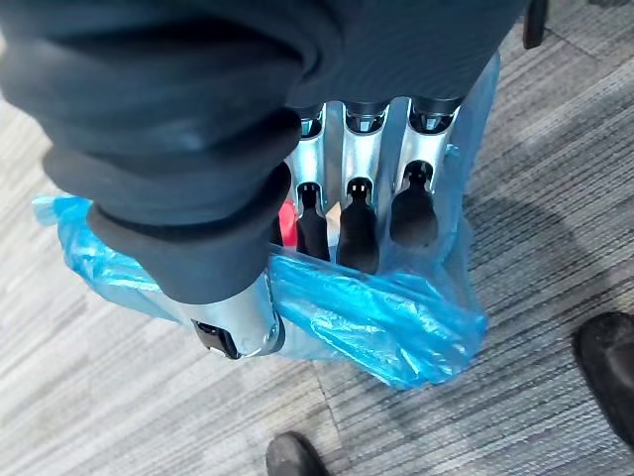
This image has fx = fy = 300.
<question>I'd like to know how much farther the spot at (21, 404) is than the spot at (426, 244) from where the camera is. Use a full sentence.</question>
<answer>Taking the spot at (426, 244) as the reference, the spot at (21, 404) is farther away by 62.1 cm.</answer>
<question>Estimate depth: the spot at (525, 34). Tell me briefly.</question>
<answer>The spot at (525, 34) is at a depth of 41.4 cm.</answer>
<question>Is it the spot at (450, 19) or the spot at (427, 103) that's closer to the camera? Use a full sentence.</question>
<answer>Depth-wise, of the spot at (450, 19) and the spot at (427, 103), the nearer is the spot at (450, 19).</answer>
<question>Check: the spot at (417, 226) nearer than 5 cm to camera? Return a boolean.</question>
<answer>False</answer>
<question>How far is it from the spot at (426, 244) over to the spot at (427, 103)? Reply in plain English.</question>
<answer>Straight-line distance, the spot at (426, 244) to the spot at (427, 103): 5.0 cm.</answer>
